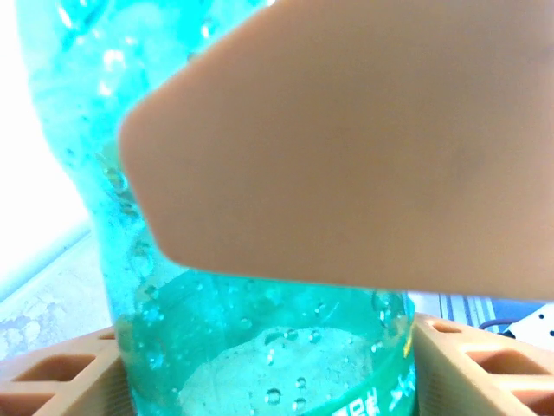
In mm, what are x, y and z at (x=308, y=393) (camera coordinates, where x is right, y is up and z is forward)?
(7, -36, 65)

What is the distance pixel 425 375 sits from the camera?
0.252ft

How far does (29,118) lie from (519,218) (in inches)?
31.07

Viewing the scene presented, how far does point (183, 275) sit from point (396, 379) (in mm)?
51

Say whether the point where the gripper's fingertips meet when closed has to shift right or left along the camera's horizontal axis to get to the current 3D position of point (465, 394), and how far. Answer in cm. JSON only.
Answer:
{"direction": "right", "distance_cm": 3.4}

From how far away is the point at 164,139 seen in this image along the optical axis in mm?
34

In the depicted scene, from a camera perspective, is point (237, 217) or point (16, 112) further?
point (16, 112)

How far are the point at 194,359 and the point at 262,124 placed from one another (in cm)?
5.4

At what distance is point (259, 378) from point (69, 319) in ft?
2.043

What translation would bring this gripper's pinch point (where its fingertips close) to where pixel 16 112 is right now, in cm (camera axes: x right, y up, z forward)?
(-46.7, 20.4, 51.3)

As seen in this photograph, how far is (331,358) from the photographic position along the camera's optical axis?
0.216ft

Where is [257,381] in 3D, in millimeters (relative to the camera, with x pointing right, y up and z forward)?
(-3, -34, 65)

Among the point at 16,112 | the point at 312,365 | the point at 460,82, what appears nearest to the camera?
the point at 460,82

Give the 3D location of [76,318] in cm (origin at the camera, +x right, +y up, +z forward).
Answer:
(-33.2, -19.0, 56.4)

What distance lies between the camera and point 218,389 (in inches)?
2.55

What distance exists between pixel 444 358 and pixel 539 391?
0.049ft

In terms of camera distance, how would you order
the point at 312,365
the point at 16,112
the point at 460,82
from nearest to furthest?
the point at 460,82, the point at 312,365, the point at 16,112

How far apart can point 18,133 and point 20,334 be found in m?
0.357

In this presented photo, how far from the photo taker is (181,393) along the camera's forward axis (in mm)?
66

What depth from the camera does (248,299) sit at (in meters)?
0.064

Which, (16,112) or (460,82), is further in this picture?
(16,112)

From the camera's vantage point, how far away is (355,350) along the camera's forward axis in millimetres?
67

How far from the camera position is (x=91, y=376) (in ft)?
0.206

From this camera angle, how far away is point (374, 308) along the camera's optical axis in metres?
0.067

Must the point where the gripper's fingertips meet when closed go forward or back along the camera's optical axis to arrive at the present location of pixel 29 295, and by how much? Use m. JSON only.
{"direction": "forward", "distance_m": 0.509}

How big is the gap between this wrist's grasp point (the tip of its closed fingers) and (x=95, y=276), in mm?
659

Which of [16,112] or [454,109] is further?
[16,112]
